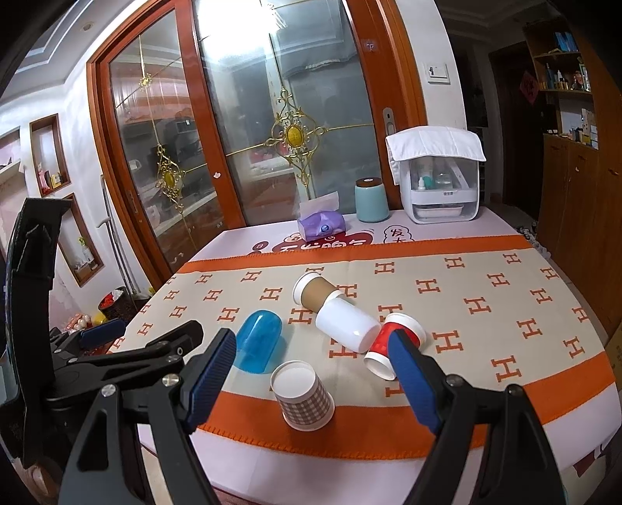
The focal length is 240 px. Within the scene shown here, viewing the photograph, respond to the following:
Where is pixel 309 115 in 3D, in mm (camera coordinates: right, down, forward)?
(-9, -547, 731)

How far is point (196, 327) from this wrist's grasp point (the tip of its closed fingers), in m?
0.083

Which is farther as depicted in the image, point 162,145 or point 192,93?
point 162,145

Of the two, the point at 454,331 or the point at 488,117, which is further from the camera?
the point at 488,117

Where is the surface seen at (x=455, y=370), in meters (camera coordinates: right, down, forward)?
(0.208, 0.149, 0.274)

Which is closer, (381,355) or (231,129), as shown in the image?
(381,355)

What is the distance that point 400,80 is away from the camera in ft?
1.871

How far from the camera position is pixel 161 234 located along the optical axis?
1.286 m

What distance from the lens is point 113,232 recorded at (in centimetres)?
110.6

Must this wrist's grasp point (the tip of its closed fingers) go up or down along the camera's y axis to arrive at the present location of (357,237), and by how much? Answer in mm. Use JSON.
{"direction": "up", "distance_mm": 124}

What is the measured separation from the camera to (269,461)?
22.3 cm

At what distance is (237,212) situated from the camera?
0.971 metres

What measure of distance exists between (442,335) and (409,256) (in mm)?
253

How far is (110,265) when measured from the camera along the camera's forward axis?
46.55 inches

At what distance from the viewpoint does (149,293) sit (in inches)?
53.57

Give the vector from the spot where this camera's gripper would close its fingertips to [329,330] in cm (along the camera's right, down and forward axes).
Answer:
(2.7, 6.3, 23.6)

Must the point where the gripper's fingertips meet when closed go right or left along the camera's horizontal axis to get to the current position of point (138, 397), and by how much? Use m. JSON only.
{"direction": "left", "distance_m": 0.071}

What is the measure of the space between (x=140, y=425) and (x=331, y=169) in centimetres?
94.3

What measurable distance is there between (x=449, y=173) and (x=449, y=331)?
1.626 feet

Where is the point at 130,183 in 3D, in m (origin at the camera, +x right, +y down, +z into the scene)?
(-1.033, -0.477, 1.005)

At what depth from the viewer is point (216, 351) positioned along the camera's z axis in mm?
96

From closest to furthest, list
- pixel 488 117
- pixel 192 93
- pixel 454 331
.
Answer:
pixel 454 331
pixel 192 93
pixel 488 117

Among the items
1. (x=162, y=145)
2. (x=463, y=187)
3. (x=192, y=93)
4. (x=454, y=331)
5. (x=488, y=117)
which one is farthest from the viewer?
(x=488, y=117)

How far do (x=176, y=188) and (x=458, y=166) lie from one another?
3.913 feet

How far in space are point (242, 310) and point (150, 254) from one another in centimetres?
115.1

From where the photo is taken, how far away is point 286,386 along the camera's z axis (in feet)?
0.781

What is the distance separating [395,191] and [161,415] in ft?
2.860
